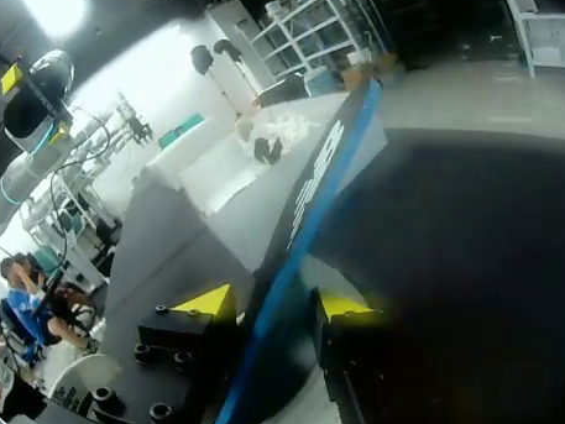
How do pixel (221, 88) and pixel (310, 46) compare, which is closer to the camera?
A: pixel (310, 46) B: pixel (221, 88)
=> A
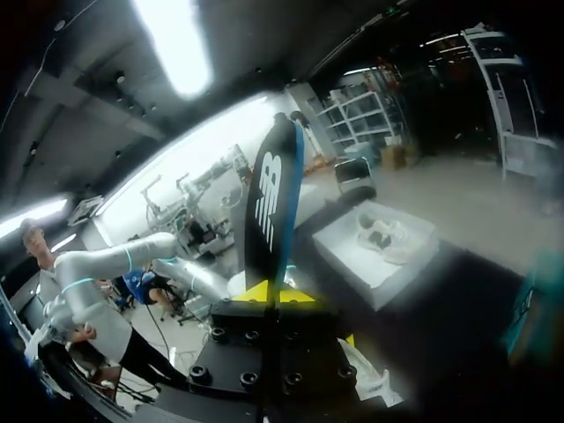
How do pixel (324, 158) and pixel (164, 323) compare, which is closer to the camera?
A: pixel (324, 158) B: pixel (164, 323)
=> B
